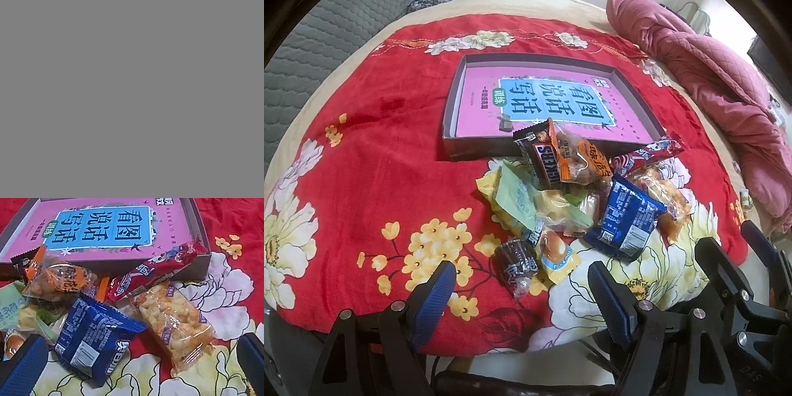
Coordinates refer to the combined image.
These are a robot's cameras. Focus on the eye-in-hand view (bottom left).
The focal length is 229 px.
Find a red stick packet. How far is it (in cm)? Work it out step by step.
Pixel: (158, 270)
Opposite edges: (104, 295), (203, 248)
Apparent span = sqrt((203 - 104)**2 + (295 - 248)**2) = 110 px
True span ~ 11.5 cm
Distance = focal length * true span / apparent span = 229 * 11.5 / 110 = 23.9 cm
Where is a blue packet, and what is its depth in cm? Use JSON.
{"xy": [95, 337], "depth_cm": 17.9}
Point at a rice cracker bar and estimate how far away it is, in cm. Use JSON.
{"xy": [173, 325], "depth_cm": 19.6}
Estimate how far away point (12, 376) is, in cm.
7.1
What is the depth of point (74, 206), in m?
0.41
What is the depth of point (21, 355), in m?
0.08
